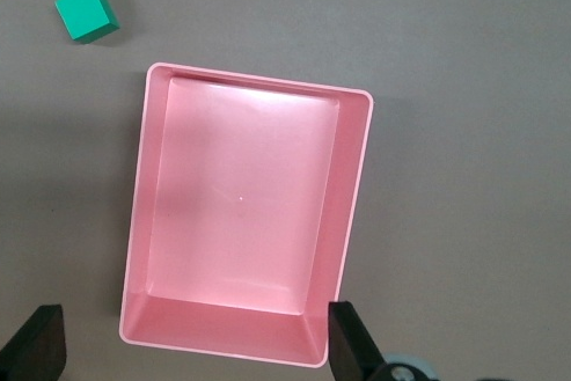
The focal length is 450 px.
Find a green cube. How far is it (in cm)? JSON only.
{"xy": [86, 12], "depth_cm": 51.7}
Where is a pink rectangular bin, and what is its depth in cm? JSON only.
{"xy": [250, 161], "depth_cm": 58.5}
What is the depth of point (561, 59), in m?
0.563
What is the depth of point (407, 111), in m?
0.575
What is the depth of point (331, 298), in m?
0.514
